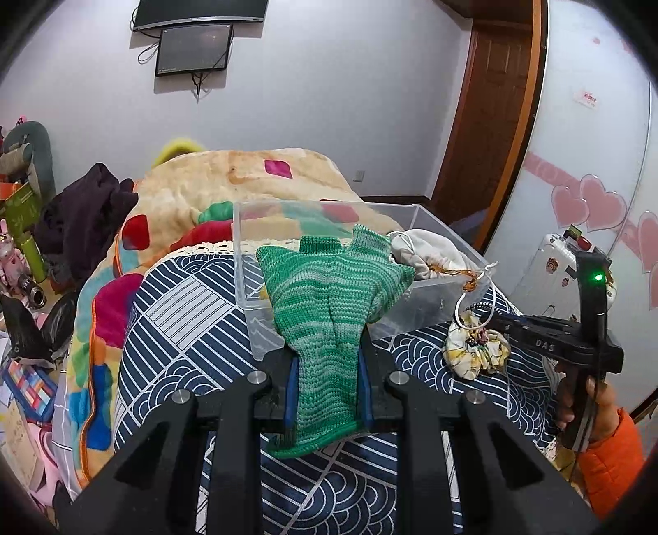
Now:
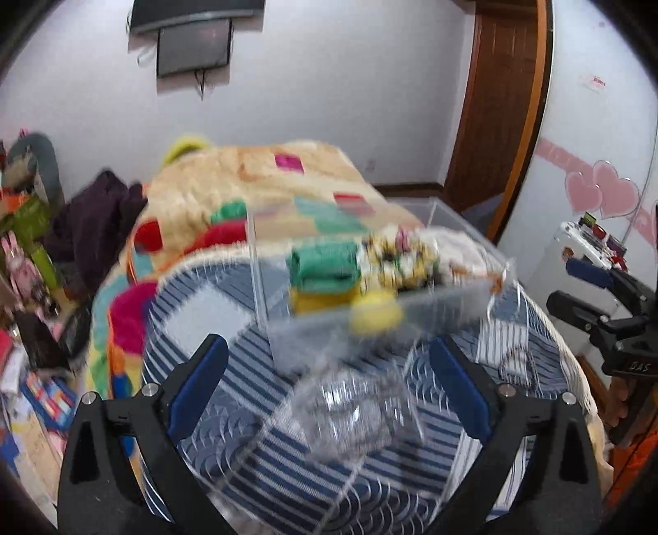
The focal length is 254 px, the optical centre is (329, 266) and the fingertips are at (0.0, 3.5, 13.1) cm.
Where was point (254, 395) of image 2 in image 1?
[229, 382]
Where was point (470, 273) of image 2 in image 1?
[447, 269]
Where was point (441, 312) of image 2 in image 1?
[419, 309]
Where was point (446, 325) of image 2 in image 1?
[425, 324]
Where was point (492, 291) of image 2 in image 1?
[465, 287]
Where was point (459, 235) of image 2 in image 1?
[440, 236]
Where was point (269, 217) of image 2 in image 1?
[256, 218]
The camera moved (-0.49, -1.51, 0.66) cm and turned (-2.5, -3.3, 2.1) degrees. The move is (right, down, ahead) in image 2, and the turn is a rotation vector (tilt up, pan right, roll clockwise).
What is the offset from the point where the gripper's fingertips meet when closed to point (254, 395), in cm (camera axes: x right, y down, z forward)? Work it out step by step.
Same point in image 1: (229, 382)
Lens distortion: too large to triangulate
Depth ≈ 17.4 cm
Right of the camera ≈ -5.9 cm
Down from the camera ≈ 10.2 cm
Offset = (right, down, depth) − fingertips = (-5.9, 10.2, 17.4) − (0.0, 3.5, 13.1) = (-5.9, 6.7, 4.3) cm
Would the fingertips close on that exact spot? no
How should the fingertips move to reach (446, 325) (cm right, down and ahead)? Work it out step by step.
Same point in image 1: (425, 324)
Lens distortion: too large to triangulate
Depth ≈ 23.5 cm
Right of the camera ≈ 11.9 cm
Down from the camera ≈ 6.1 cm
Offset = (right, down, depth) − fingertips = (11.9, 6.1, 23.5) − (0.0, 3.5, 13.1) = (11.9, 2.6, 10.4) cm
Would the fingertips close on that exact spot? no
